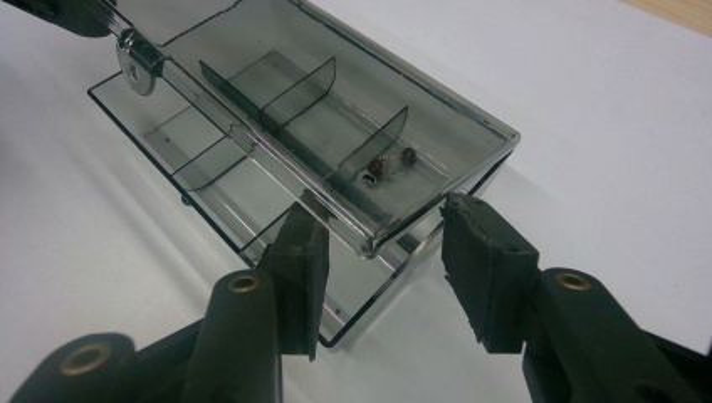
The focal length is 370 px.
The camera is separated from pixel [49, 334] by 17 centimetres.
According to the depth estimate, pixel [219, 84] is 23 centimetres from the camera.
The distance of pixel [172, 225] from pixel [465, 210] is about 17 centimetres.
